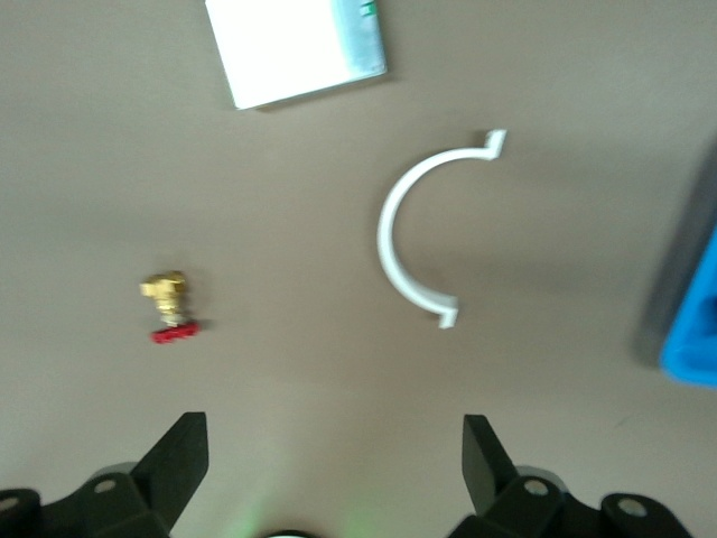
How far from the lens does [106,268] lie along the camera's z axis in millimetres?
488

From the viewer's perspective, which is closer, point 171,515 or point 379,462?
point 171,515

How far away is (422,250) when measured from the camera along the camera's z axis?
45.1 cm

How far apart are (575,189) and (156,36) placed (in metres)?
0.419

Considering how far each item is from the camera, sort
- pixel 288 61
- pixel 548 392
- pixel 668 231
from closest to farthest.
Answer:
pixel 288 61 < pixel 668 231 < pixel 548 392

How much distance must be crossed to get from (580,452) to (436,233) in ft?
1.098

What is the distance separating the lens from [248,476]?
1.922 ft

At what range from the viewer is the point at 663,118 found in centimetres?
38.8

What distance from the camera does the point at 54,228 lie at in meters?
0.475

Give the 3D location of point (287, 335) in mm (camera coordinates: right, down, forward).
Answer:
(-86, 71, 501)

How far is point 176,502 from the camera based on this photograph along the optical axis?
0.125m

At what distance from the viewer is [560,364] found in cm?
48.7

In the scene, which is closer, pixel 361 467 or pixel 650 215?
pixel 650 215

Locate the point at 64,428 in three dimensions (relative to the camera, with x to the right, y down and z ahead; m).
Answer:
(-0.402, 0.209, 0.581)

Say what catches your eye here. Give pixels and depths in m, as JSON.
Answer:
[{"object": "brass valve", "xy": [170, 303], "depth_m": 0.475}]

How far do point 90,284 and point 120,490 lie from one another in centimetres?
47.1

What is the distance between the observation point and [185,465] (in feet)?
0.437

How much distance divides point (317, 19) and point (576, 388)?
464 mm
